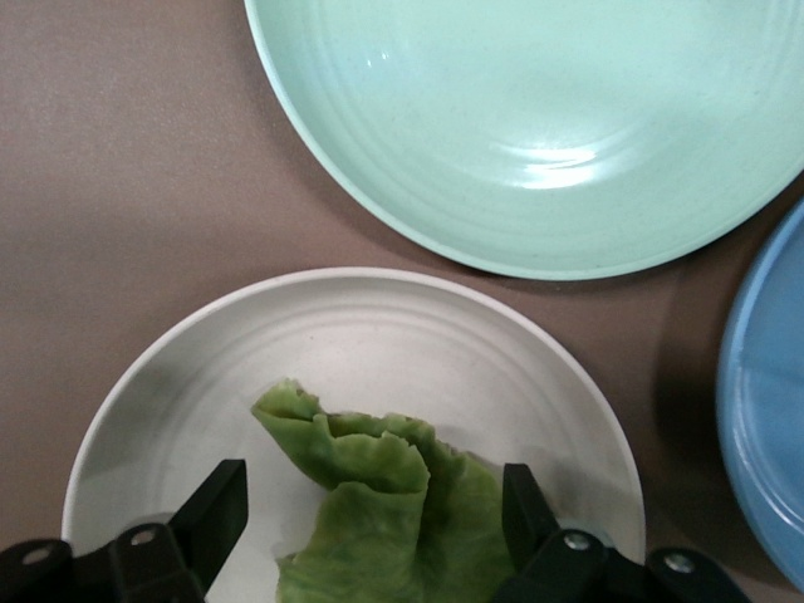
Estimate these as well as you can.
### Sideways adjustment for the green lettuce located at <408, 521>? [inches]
I'd say 0.4 inches right.

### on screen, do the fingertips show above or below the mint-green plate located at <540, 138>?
In the photo, the fingertips are below the mint-green plate located at <540, 138>.

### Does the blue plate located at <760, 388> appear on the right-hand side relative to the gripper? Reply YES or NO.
YES.

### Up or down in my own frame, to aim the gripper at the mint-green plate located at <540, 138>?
It's up in the gripper's frame.

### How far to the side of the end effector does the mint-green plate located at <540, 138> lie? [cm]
That's 5.6 centimeters right.

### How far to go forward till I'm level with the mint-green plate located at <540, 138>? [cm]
1.1 centimeters in the pointing direction.

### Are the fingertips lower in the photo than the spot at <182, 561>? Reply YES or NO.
NO.

